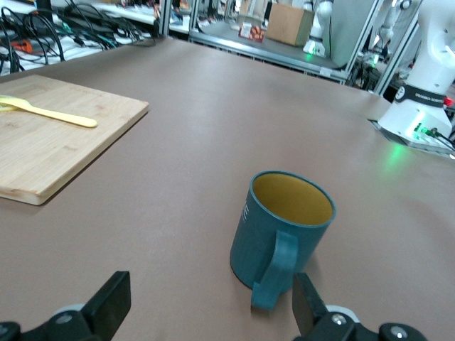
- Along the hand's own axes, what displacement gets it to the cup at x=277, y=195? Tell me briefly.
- 6 centimeters right, 3 centimeters up and 13 centimeters forward.
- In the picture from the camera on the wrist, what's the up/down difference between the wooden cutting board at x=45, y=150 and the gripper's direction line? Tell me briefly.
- Target offset 7 centimeters up.
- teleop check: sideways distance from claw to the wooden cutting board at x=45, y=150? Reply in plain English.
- 22 centimeters left to line up with the wooden cutting board at x=45, y=150.
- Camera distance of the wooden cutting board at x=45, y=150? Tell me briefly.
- Somewhere near 34 centimeters.
